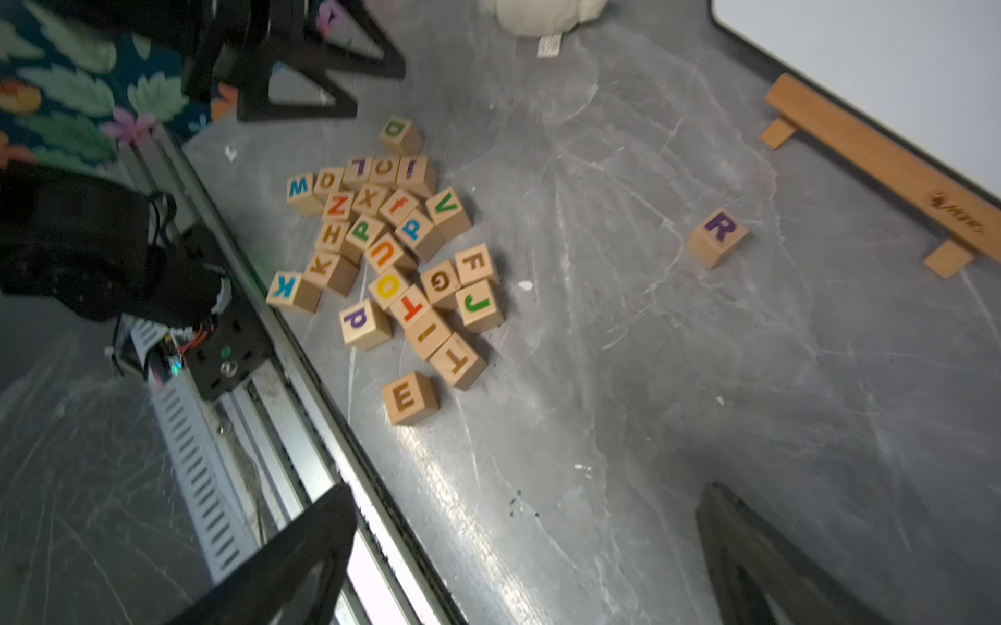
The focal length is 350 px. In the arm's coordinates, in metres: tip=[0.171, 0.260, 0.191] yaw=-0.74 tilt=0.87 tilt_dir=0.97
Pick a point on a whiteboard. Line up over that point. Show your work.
Whiteboard: pixel (905, 59)
Going straight down, the gripper lands at: (557, 478)
Error right in the picture ~ 0.245 m
Error up in the picture ~ 0.244 m
Picture right, in the arm's axes = (cos(yaw), sin(yaw)) = (cos(-0.74), sin(-0.74)) = (0.738, -0.674)
Picture up, in the arm's axes = (-sin(yaw), cos(yaw)) = (0.674, 0.738)
Move = error right * picture right + error up * picture up = 0.245 * (0.738, -0.674) + 0.244 * (0.674, 0.738) = (0.345, 0.015) m
Target = tip + move = (0.171, 0.260) + (0.345, 0.015) = (0.516, 0.275) m
Distance to move = sqrt(0.345**2 + 0.015**2) = 0.345 m
Lined up before moving (within 0.02 m)? 0.345 >= 0.02, so no
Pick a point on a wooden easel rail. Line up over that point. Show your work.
Wooden easel rail: pixel (811, 113)
Going straight down, the gripper lands at: (557, 478)
Error right in the picture ~ 0.206 m
Error up in the picture ~ 0.244 m
Picture right, in the arm's axes = (cos(yaw), sin(yaw)) = (cos(-0.74), sin(-0.74)) = (0.738, -0.674)
Picture up, in the arm's axes = (-sin(yaw), cos(yaw)) = (0.674, 0.738)
Move = error right * picture right + error up * picture up = 0.206 * (0.738, -0.674) + 0.244 * (0.674, 0.738) = (0.316, 0.041) m
Target = tip + move = (0.171, 0.260) + (0.316, 0.041) = (0.487, 0.301) m
Distance to move = sqrt(0.316**2 + 0.041**2) = 0.319 m
Lined up before moving (within 0.02 m)? 0.319 >= 0.02, so no
